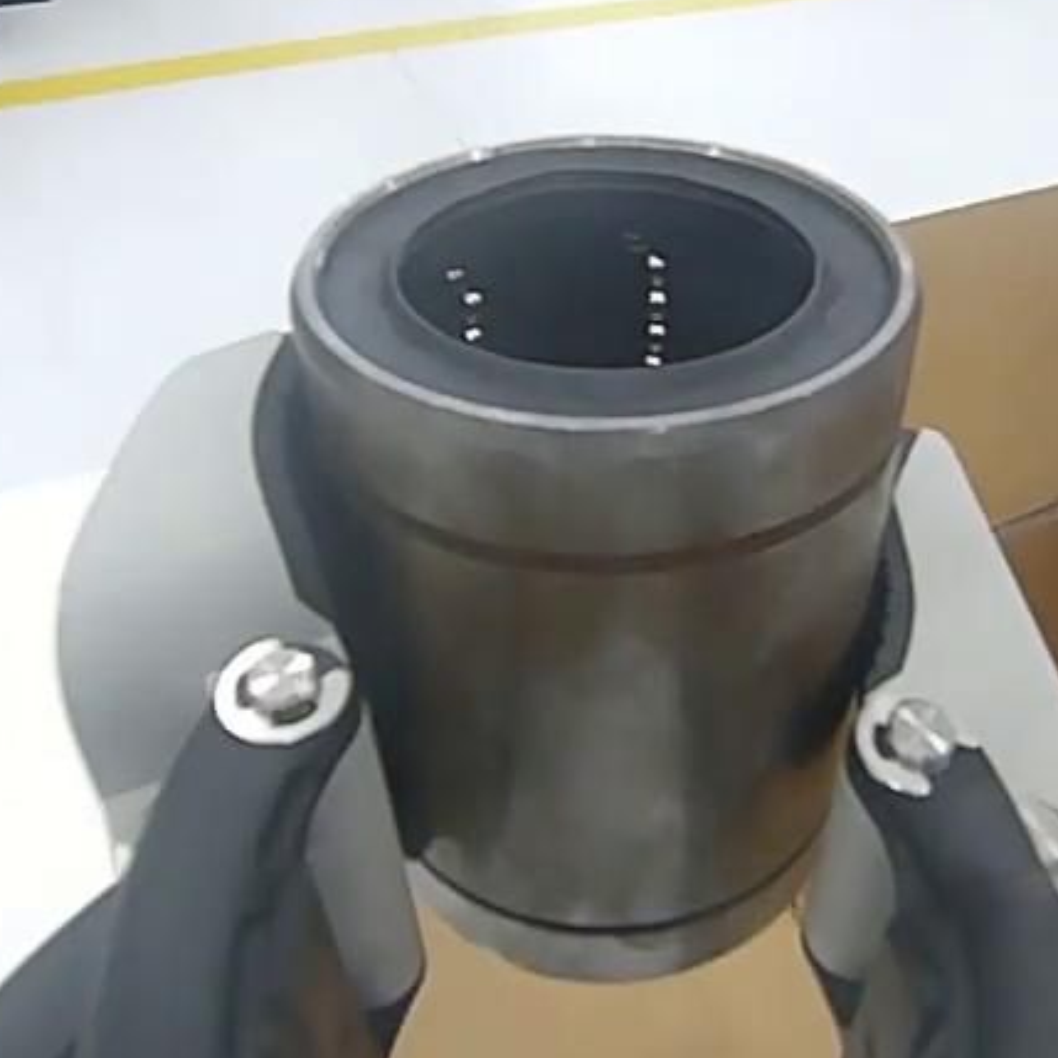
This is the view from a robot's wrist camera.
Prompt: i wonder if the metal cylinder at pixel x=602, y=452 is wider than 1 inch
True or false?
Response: true

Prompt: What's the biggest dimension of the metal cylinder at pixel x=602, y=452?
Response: about 3.2 inches

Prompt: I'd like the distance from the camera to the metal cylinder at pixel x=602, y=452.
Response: about 3.2 inches

